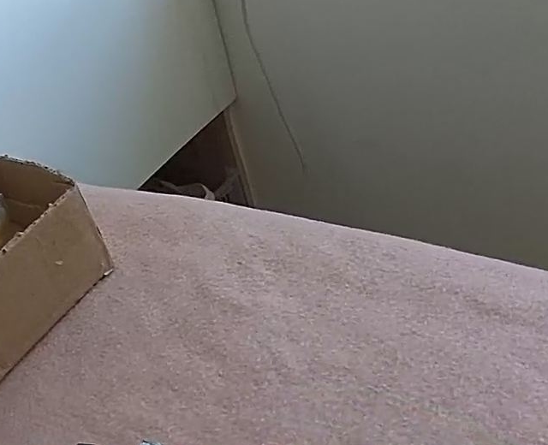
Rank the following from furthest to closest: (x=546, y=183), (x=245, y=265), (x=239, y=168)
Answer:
(x=239, y=168)
(x=546, y=183)
(x=245, y=265)

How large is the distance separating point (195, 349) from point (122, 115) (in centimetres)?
43.2

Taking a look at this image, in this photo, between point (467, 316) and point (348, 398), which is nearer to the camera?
point (348, 398)

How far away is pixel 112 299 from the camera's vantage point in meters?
0.30

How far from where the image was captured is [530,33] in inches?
20.37

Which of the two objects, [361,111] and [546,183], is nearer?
[546,183]

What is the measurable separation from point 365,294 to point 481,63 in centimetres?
42.9

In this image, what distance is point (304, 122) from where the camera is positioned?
744 mm

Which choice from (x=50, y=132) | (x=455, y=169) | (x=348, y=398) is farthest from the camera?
(x=455, y=169)

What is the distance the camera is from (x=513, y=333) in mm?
224

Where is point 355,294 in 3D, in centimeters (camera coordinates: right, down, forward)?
(4.1, 3.6, 26.3)

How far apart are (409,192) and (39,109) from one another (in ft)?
1.60

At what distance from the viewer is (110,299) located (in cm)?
30.0

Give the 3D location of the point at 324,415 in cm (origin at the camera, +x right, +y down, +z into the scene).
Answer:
(2.1, 8.1, 21.2)

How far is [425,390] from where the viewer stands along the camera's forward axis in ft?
0.69

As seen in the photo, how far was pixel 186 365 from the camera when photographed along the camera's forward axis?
249 millimetres

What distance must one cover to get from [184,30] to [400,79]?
0.953 ft

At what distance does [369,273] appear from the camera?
27.2cm

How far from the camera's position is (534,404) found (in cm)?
19.3

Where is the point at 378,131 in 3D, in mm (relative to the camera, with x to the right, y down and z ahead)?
(137, -124, 691)

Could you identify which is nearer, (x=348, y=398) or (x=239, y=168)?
(x=348, y=398)

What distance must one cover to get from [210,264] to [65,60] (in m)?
0.36

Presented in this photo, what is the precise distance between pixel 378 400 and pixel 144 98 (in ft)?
1.74
